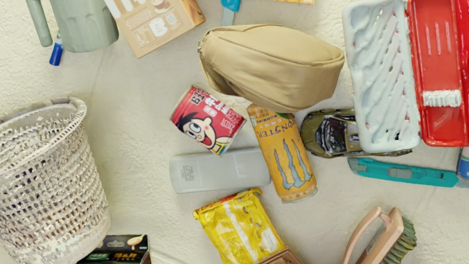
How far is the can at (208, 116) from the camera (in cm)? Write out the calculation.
Edge pixels: (179, 101), (234, 137)
Physical size across the view ≈ 9.3 cm
Size in pixels = √((234 - 179)² + (137 - 101)²) = 66 px
Focal length ≈ 640 px
Depth = focal length × physical size / size in pixels = 640 × 9.3 / 66 = 90.2 cm
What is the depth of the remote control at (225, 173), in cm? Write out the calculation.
Edge pixels: (170, 177), (267, 166)
Physical size across the view ≈ 14.4 cm
Size in pixels = √((267 - 170)² + (177 - 166)²) = 98 px
Depth = focal length × physical size / size in pixels = 640 × 14.4 / 98 = 94.0 cm
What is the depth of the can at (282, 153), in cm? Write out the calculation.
Edge pixels: (253, 103), (289, 202)
Physical size across the view ≈ 14.7 cm
Size in pixels = √((289 - 253)² + (202 - 103)²) = 105 px
Depth = focal length × physical size / size in pixels = 640 × 14.7 / 105 = 89.6 cm
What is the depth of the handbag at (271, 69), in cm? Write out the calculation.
Edge pixels: (199, 43), (335, 88)
Physical size across the view ≈ 17.8 cm
Size in pixels = √((335 - 199)² + (88 - 43)²) = 143 px
Depth = focal length × physical size / size in pixels = 640 × 17.8 / 143 = 79.7 cm
